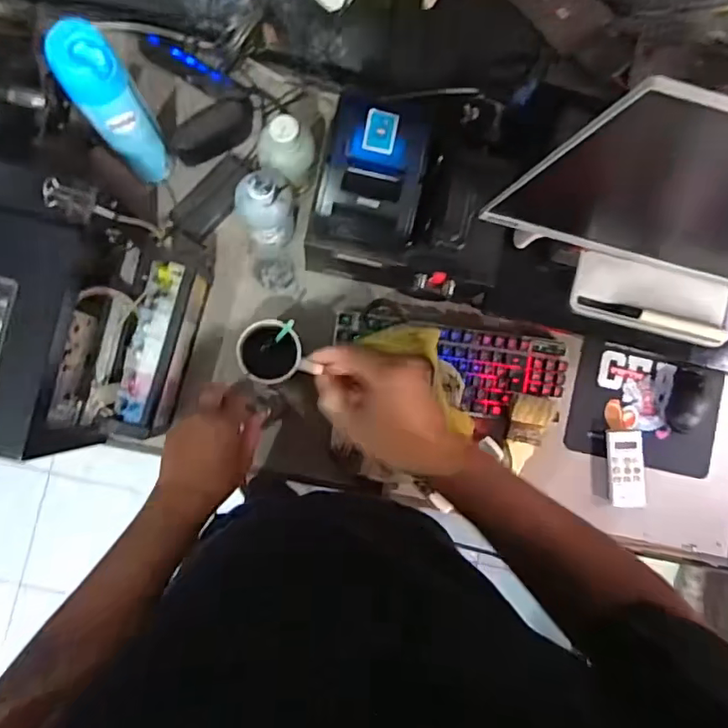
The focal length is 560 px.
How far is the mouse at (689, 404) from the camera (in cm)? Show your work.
Edge pixels: (695, 369), (679, 433)
True span parallel to the image plane ≈ 10.3 cm
Apparent span = √((695 - 679)² + (433 - 369)²) = 66 px
Depth = focal length · true span / apparent span = 560 · 10.3 / 66 = 87.4 cm
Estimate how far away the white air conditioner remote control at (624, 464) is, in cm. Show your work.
Edge pixels: (624, 430), (628, 508)
True span parallel to the image plane ≈ 11.8 cm
Apparent span = √((628 - 624)² + (508 - 430)²) = 78 px
Depth = focal length · true span / apparent span = 560 · 11.8 / 78 = 84.7 cm
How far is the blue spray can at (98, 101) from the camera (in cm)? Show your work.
Edge pixels: (56, 21), (161, 184)
True span parallel to the image plane ≈ 23.4 cm
Apparent span = √((161 - 56)² + (184 - 21)²) = 194 px
Depth = focal length · true span / apparent span = 560 · 23.4 / 194 = 67.5 cm
